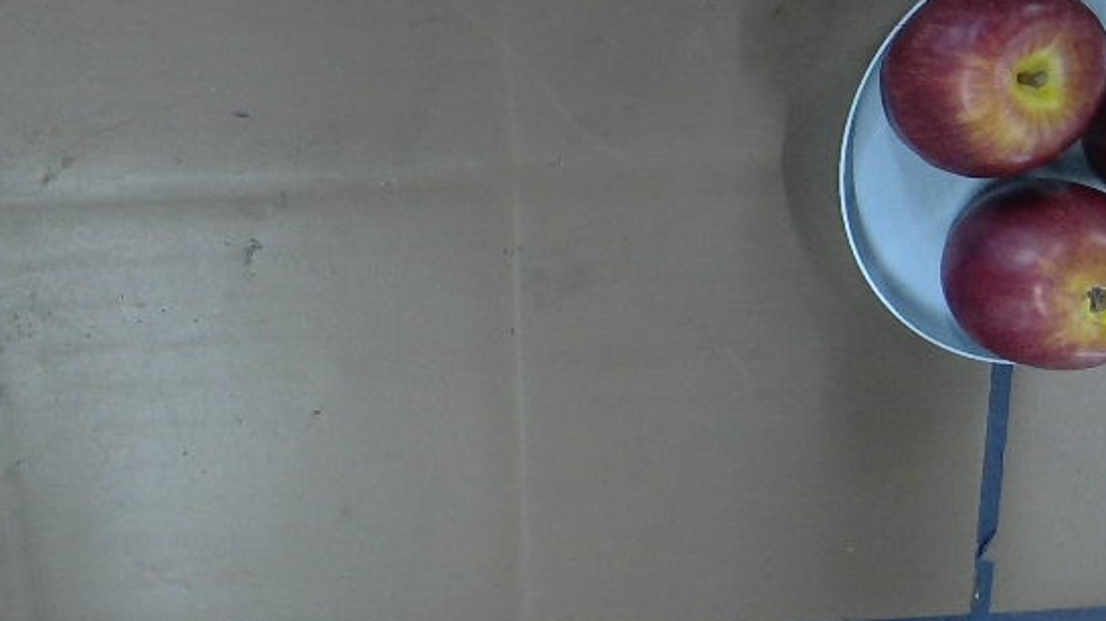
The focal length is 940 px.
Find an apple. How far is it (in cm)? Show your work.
Pixel: (991, 79)
Opposite edges: (925, 3), (1069, 147)
Size in pixels = √((1069 − 925)² + (147 − 3)²) = 204 px
Real size ≈ 7.7 cm
Distance from the camera = focal length × real size ÷ size in pixels = 940 × 7.7 ÷ 204 = 35.5 cm
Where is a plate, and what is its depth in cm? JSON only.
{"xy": [902, 205], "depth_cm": 42.0}
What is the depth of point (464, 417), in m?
0.44
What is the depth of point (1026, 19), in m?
0.34
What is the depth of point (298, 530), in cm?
45.4
